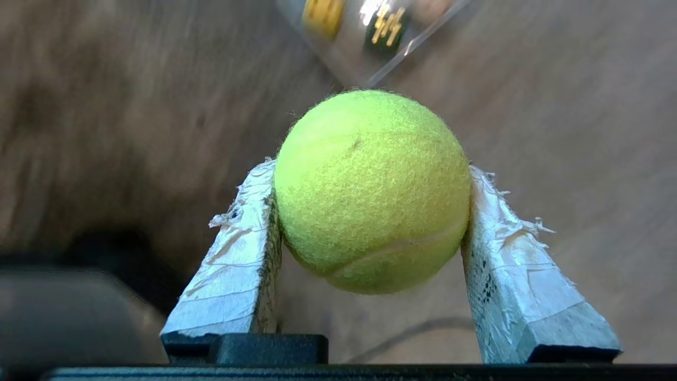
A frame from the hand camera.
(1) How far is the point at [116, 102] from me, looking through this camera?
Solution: About 54.5 centimeters.
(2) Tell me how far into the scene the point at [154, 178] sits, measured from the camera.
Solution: About 55.4 centimeters.
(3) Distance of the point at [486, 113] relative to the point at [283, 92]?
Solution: About 33.6 centimeters.
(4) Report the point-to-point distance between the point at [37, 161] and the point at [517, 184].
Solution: About 79.3 centimeters.
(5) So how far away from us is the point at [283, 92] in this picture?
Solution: About 55.0 centimeters.
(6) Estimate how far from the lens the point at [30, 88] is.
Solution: About 54.1 centimeters.
